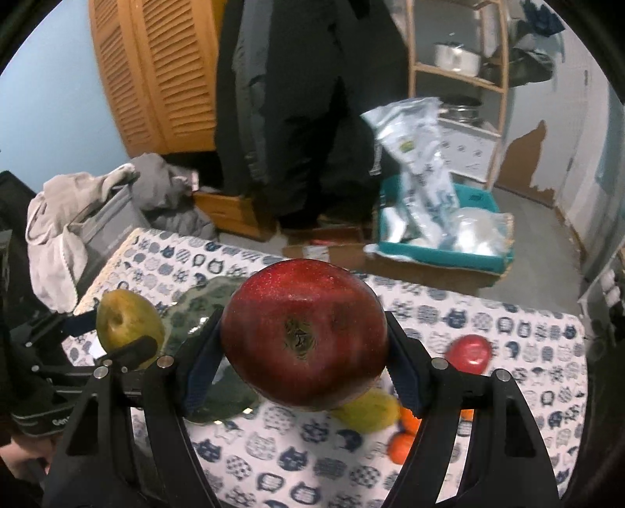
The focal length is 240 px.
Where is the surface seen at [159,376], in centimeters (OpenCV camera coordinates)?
(-4.7, 4.1, 6.2)

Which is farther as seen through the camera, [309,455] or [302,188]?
[302,188]

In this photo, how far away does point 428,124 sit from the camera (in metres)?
0.463

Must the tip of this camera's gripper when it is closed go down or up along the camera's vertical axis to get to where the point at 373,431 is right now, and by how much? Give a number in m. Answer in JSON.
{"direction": "down", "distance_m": 0.167}

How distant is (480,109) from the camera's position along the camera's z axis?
0.522 meters

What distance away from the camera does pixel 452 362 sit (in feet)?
0.863

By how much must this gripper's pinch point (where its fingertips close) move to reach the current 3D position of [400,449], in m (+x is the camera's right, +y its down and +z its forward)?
(0.116, 0.198, 0.068)

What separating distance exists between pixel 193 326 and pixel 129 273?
0.256 m

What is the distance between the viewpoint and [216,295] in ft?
1.403

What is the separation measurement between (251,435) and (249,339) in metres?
0.267

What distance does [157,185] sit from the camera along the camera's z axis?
0.747m

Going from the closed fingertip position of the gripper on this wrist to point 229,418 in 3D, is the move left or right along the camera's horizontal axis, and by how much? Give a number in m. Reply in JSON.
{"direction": "left", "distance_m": 0.103}

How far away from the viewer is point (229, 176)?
0.677 meters

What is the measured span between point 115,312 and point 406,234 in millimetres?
575

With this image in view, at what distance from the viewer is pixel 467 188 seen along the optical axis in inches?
22.55

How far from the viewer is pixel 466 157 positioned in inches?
21.54

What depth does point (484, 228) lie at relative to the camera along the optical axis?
442 mm

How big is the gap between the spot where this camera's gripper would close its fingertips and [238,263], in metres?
0.351

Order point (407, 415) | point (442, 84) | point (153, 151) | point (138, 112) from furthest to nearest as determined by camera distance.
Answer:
point (153, 151)
point (138, 112)
point (442, 84)
point (407, 415)

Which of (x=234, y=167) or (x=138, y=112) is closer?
(x=234, y=167)

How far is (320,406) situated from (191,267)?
0.463 metres

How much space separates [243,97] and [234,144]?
14.4 cm

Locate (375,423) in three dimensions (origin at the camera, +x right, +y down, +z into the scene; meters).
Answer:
(0.082, 0.191, 0.211)

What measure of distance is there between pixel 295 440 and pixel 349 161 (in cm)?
59.4

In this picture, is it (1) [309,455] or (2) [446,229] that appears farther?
(2) [446,229]

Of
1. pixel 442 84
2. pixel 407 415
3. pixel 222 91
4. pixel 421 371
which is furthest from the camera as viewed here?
pixel 442 84

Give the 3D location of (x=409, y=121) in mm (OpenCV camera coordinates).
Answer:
(236, -287, 434)
